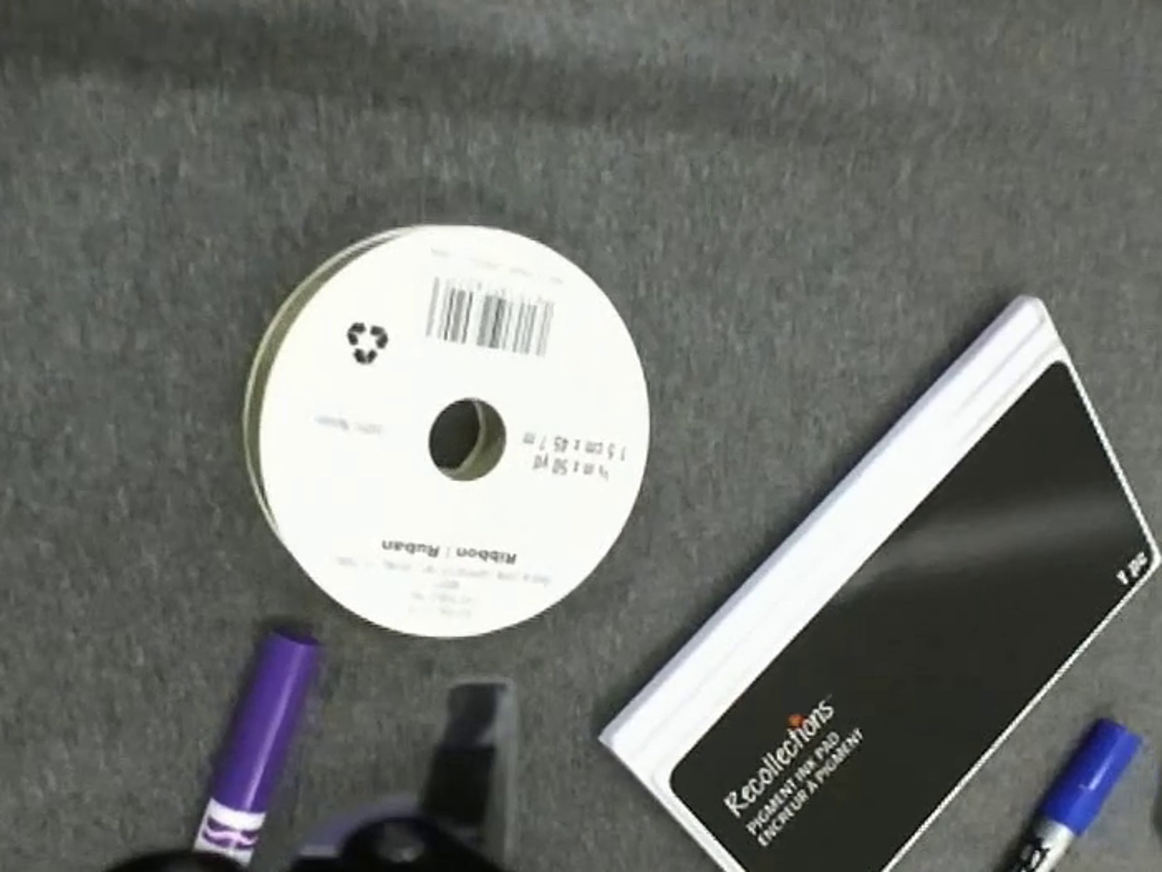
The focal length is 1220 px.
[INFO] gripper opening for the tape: 4.0 inches
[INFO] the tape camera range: 12.1 inches
